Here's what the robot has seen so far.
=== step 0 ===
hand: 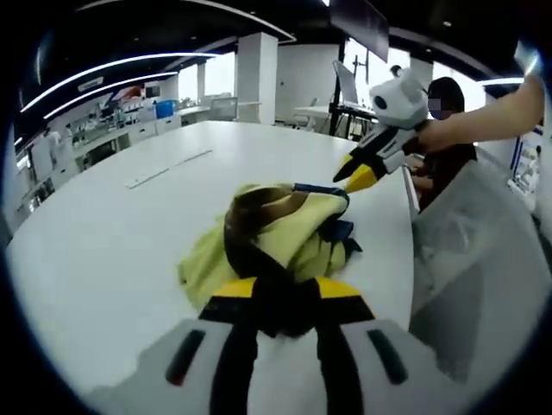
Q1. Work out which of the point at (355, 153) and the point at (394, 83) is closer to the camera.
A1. The point at (394, 83).

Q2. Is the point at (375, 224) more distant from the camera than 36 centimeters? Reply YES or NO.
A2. NO.

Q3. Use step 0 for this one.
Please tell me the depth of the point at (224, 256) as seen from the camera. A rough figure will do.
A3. Approximately 17 centimeters.

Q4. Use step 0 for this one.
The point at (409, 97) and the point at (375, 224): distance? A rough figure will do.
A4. Approximately 20 centimeters.

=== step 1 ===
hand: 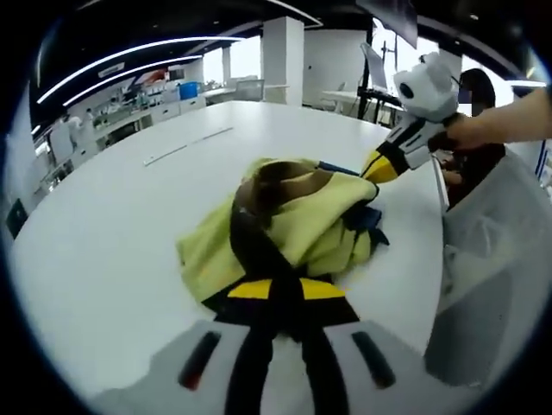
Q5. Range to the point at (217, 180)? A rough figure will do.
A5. Approximately 28 centimeters.

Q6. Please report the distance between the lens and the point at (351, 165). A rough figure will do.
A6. Approximately 33 centimeters.

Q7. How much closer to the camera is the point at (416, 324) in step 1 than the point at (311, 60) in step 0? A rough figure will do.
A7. 356 centimeters.

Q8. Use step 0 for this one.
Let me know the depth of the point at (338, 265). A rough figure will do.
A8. Approximately 20 centimeters.

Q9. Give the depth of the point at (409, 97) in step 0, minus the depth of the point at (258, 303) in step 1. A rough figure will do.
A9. 8 centimeters.

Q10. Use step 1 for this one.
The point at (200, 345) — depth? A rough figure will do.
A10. Approximately 5 centimeters.

